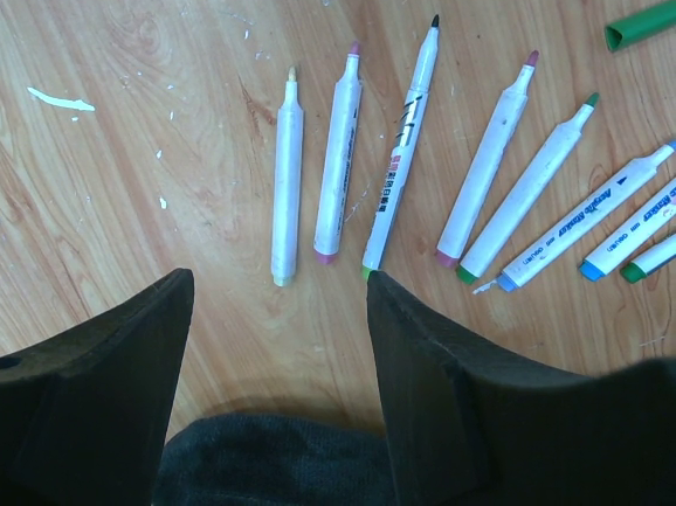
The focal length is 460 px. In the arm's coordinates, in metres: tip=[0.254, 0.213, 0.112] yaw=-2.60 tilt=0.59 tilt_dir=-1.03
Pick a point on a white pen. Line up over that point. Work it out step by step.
White pen: pixel (287, 187)
Where the gripper would land: (285, 212)
Error right in the image: about 0.001 m
Error up in the image: about 0.013 m
Image right, in the arm's axes = (cos(yaw), sin(yaw)) = (cos(-2.60), sin(-2.60)) = (-0.857, -0.516)
Image up, in the arm's axes = (-sin(yaw), cos(yaw)) = (0.516, -0.857)
Move = error right * image right + error up * image up = 0.001 * (-0.857, -0.516) + 0.013 * (0.516, -0.857) = (0.006, -0.012) m
New position = tip + move = (0.254, 0.213) + (0.006, -0.012) = (0.260, 0.201) m
Distance to move = sqrt(0.006^2 + (-0.012)^2) = 0.013 m
Already lined up (within 0.02 m)? 0.013 < 0.02, so yes
